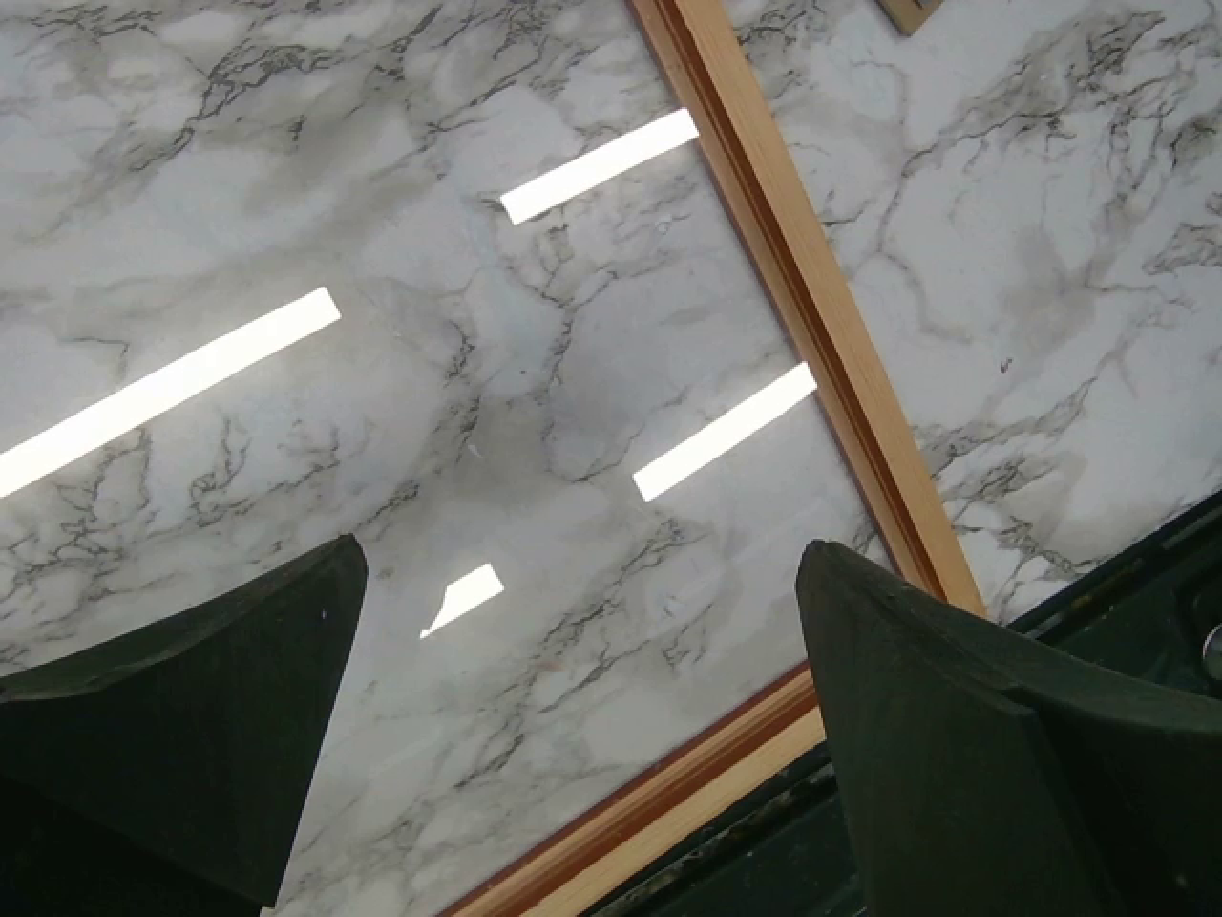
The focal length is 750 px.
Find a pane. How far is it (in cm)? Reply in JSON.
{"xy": [231, 161], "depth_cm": 22.4}
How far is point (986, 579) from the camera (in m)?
0.319
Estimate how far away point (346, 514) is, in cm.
24.7
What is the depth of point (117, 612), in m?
0.233
